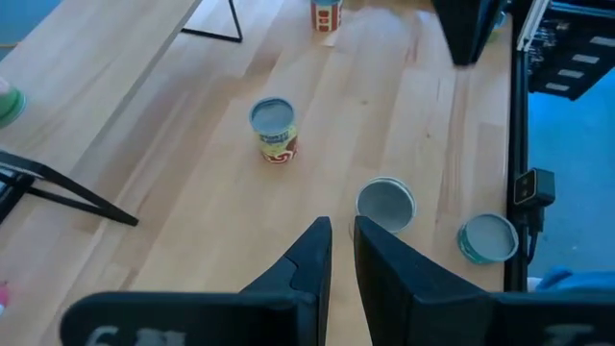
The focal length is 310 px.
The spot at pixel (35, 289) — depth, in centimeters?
The depth is 41.9 cm.

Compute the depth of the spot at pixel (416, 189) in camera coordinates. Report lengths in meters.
It's 0.468 m away.

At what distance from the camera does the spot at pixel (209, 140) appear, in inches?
It's about 20.5 in away.

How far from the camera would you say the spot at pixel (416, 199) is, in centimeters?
Depth: 46.1 cm.

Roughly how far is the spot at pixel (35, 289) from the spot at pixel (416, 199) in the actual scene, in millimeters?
Around 547 mm.

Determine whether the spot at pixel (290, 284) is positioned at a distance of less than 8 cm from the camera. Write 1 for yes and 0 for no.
1

